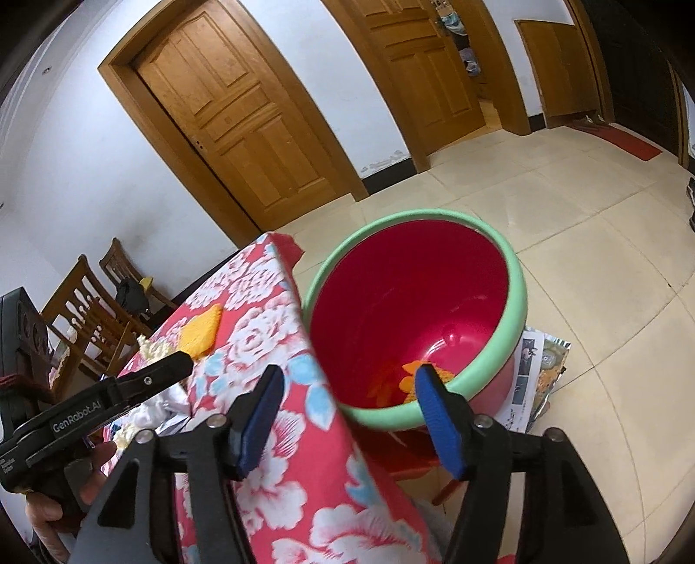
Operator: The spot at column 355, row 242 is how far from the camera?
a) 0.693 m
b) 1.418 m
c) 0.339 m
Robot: c
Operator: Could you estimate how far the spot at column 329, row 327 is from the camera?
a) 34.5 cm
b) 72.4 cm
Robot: a
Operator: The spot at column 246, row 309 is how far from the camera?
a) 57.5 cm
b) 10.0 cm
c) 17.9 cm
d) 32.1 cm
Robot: d
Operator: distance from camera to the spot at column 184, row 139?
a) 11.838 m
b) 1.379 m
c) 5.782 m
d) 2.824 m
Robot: b
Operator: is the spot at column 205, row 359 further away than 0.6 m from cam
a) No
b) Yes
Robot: a
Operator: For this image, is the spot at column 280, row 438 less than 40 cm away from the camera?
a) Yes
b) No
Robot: a
